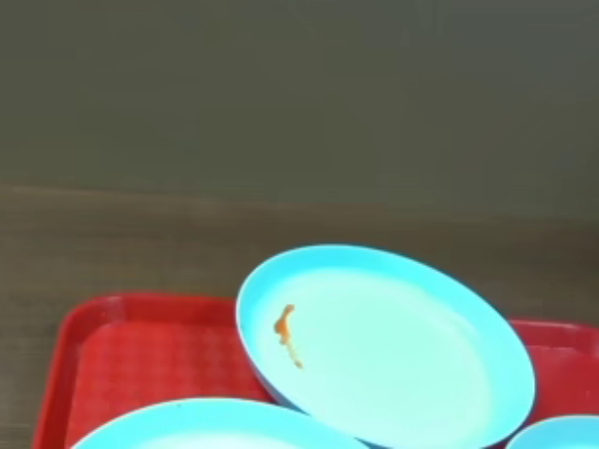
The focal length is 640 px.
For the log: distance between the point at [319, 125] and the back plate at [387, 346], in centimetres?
26.9 cm
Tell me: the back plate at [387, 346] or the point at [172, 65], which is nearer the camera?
the back plate at [387, 346]
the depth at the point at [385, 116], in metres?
0.645 m
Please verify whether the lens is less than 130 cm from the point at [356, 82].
yes
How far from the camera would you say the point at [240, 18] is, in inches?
22.4 in
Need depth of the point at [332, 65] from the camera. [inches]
23.9 in
